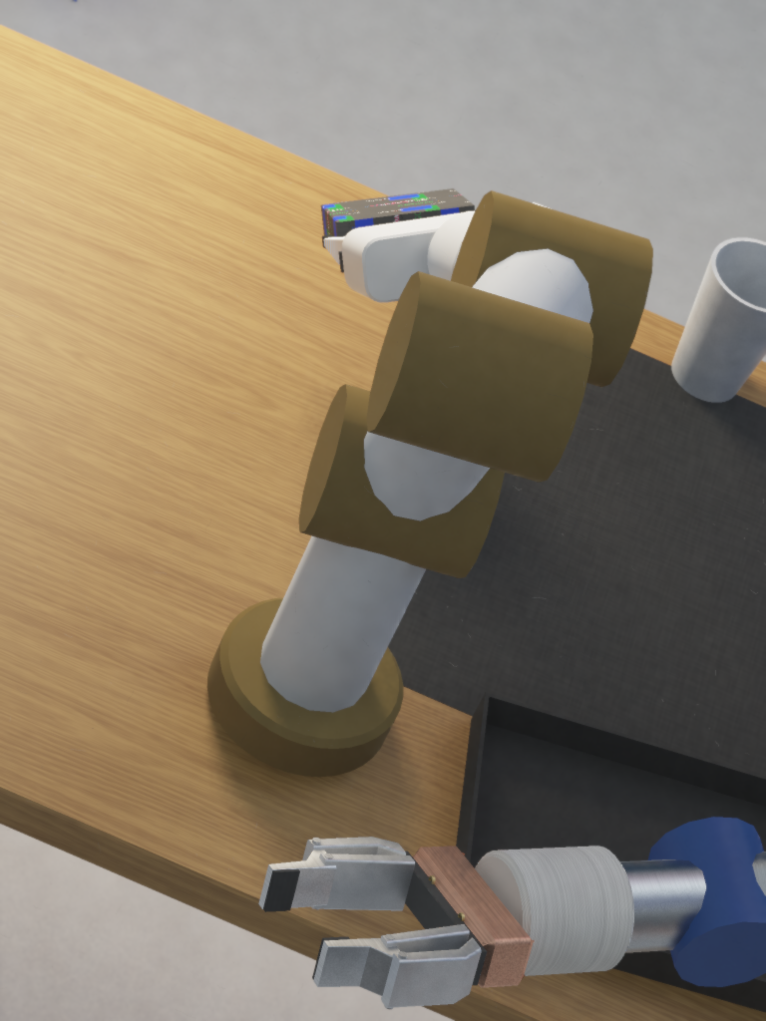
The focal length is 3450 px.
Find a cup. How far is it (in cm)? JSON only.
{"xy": [725, 323], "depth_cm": 225.9}
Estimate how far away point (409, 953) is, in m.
1.666
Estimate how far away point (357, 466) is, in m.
1.839
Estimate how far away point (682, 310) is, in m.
3.510
